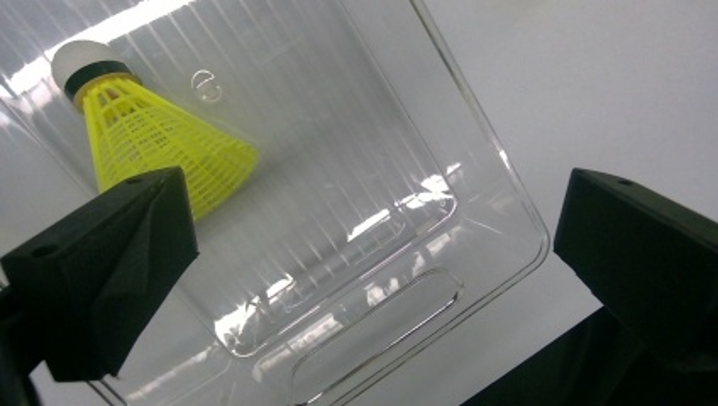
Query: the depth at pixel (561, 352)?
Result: 24.7 centimeters.
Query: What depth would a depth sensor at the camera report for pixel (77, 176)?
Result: 17.3 centimeters.
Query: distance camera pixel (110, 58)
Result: 14.6 centimeters.
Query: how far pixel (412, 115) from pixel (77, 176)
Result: 16.7 centimeters.
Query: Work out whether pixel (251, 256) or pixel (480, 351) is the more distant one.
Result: Pixel (480, 351).
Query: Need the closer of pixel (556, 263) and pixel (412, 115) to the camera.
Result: Pixel (412, 115).
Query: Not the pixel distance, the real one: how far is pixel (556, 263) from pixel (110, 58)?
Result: 25.7 centimeters.
